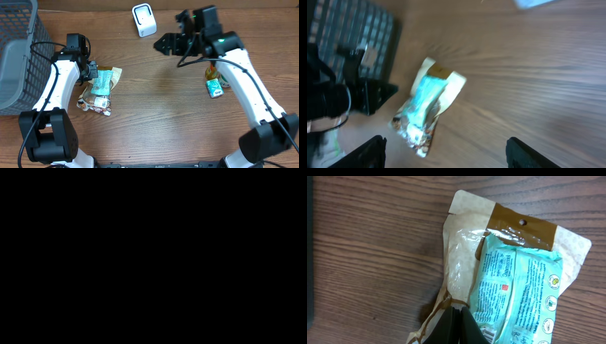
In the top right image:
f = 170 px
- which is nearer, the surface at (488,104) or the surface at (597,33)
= surface at (597,33)
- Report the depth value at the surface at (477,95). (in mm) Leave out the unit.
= 362
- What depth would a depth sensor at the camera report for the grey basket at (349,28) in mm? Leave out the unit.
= 428
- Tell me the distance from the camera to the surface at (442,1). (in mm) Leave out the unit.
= 469
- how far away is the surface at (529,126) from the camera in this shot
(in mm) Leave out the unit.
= 294
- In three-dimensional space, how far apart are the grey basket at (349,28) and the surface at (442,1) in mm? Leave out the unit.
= 264
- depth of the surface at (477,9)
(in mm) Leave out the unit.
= 393
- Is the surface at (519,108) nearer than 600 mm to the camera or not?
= Yes.
